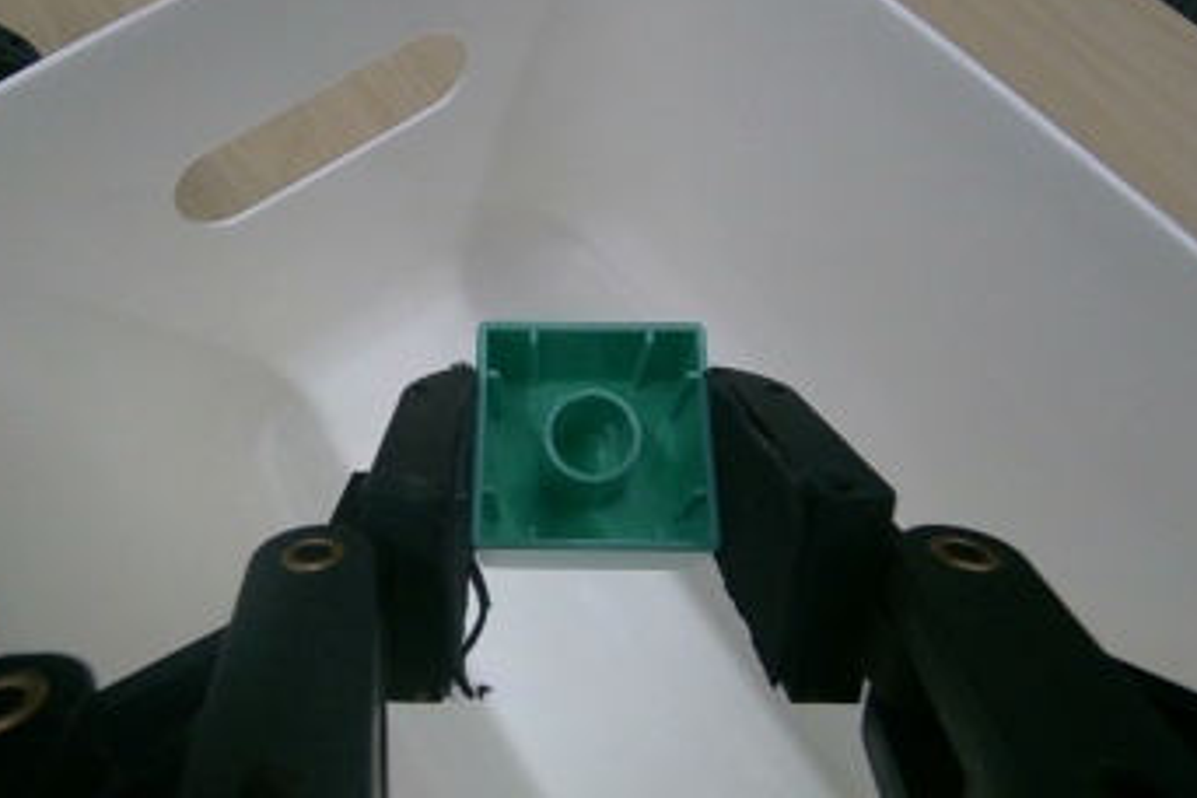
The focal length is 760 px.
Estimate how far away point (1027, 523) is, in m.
0.183
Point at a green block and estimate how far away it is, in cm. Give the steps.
Position in the image: (621, 484)
Endpoints: (595, 327), (595, 547)
Span in pixels = 547 − 327 = 220 px
True span ≈ 2.9 cm
Distance from the camera = focal length × true span ÷ span in pixels = 760 × 2.9 ÷ 220 = 10.0 cm
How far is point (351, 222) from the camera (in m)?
0.226
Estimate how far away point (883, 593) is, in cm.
7.2
